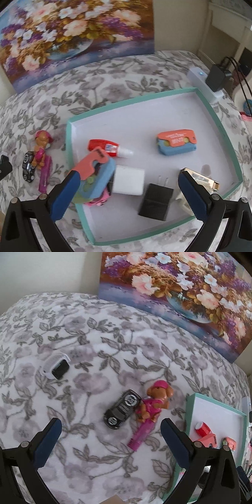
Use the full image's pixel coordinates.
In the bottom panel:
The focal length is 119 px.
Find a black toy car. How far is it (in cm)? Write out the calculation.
Location: (122, 411)
Edges: (107, 425), (136, 393)
Size in the image = sqrt((136 - 107)^2 + (425 - 393)^2) = 43 px
Real size: about 7.0 cm
Depth = focal length * real size / size in the image = 119 * 7.0 / 43 = 19.4 cm
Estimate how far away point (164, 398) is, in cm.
18.4
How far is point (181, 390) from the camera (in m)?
0.23
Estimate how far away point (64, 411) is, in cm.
19.8
